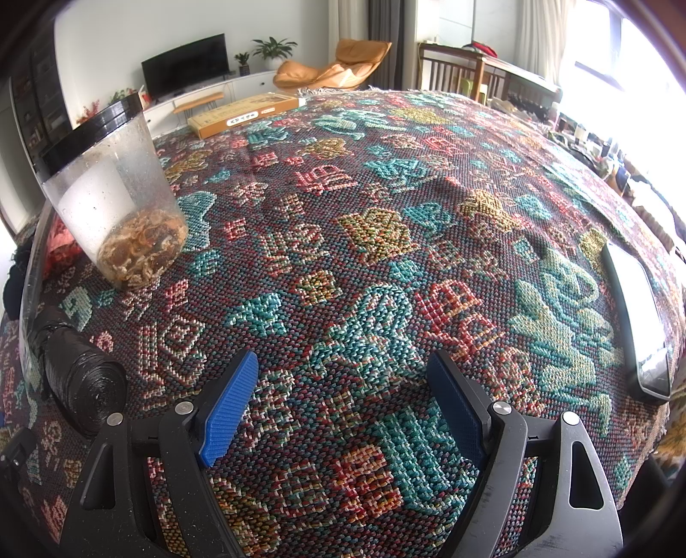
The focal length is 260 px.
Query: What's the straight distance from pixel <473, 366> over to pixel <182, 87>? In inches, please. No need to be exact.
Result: 118 in
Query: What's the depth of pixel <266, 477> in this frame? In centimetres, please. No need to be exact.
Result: 8 cm
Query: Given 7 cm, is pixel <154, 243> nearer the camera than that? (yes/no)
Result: no
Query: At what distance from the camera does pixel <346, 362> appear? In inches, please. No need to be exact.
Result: 5 in
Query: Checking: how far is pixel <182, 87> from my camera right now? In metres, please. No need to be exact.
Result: 1.70 m
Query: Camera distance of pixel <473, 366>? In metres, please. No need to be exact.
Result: 0.11 m
